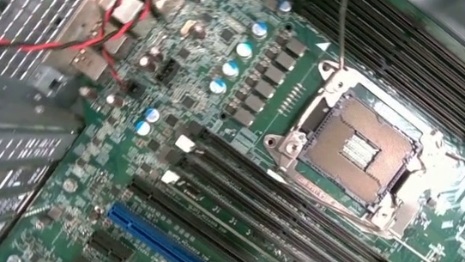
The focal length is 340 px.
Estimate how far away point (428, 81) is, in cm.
20.6
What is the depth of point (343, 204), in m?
0.211
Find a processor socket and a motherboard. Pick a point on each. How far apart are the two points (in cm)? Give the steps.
Processor socket: pixel (362, 152), depth: about 20.8 cm
Motherboard: pixel (236, 158), depth: about 20.1 cm
Difference in the image plane: about 7.7 cm
Depth difference = 20.8 - 20.1 = 0.7 cm
Distance = sqrt(difference in the image plane^2 + depth difference^2) = sqrt(7.7^2 + 0.7^2) = 7.7 cm
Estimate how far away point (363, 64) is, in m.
0.207
